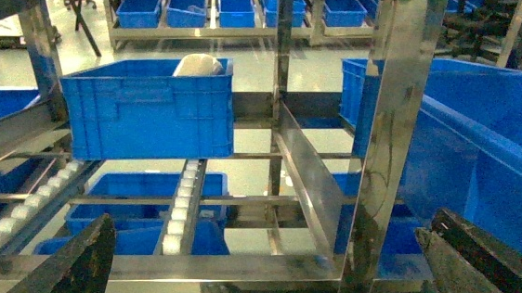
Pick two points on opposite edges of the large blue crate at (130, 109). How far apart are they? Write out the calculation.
Physical span ≈ 29.9 cm
Endpoints: (69, 110), (232, 108)
Span in the image = √((232 − 69)² + (110 − 108)²) = 163 px
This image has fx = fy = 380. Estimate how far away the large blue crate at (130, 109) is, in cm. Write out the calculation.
Depth = focal length × physical span / span in the image = 380 × 29.9 / 163 = 69.7 cm
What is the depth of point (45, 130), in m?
1.012
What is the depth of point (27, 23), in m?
0.932
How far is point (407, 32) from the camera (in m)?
0.286
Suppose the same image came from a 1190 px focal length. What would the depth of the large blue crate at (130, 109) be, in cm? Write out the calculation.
Depth = focal length × physical span / span in the image = 1190 × 29.9 / 163 = 218.3 cm
